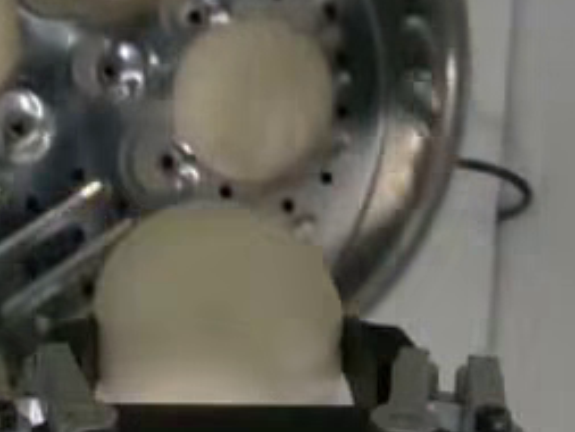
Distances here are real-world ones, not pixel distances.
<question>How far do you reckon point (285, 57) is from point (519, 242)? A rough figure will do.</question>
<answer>~306 millimetres</answer>
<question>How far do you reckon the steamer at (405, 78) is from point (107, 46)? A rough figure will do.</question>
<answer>~141 millimetres</answer>
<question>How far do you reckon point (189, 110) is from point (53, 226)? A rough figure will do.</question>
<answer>~84 millimetres</answer>
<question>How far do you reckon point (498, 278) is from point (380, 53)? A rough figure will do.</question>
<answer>~263 millimetres</answer>
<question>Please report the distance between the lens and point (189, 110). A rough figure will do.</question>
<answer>~337 millimetres</answer>
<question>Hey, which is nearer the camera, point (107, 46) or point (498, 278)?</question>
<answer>point (107, 46)</answer>
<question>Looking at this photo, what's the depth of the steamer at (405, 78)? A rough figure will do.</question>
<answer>~340 millimetres</answer>
